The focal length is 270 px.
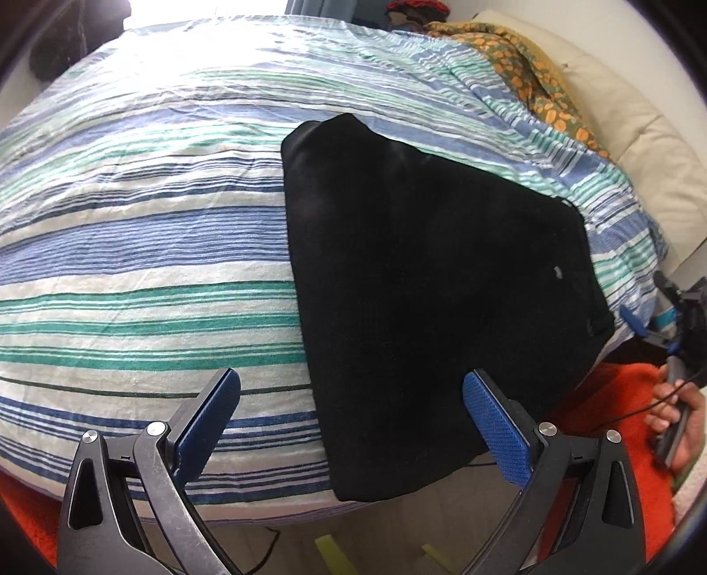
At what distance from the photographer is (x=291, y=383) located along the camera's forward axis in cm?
14.3

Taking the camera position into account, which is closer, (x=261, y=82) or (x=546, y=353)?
(x=546, y=353)

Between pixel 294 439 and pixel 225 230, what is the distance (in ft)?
0.478

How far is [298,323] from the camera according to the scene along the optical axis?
0.526 ft

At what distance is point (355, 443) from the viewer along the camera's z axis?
12.6 cm

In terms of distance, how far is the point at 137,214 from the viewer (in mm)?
162

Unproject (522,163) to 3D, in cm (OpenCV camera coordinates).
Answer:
(37.7, -28.7, 45.7)

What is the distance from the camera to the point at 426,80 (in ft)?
1.953

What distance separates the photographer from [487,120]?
53.1cm

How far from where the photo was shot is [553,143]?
51.3cm

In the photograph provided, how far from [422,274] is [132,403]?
0.636ft

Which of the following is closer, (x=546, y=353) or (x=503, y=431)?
(x=503, y=431)

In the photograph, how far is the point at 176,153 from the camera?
20.4 cm

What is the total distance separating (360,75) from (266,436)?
26.57 inches

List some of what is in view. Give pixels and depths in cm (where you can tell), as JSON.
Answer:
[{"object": "cream pillow", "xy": [627, 133]}, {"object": "orange-patterned blanket", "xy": [530, 67]}, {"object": "black pants", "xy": [432, 283], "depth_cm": 17.3}, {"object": "striped bed", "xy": [132, 248], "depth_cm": 14.9}, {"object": "orange rug", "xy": [618, 398]}]

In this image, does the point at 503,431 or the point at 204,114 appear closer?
the point at 503,431

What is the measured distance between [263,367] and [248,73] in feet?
1.635

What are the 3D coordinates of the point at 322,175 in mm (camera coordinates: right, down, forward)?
(-19, -80, 171)
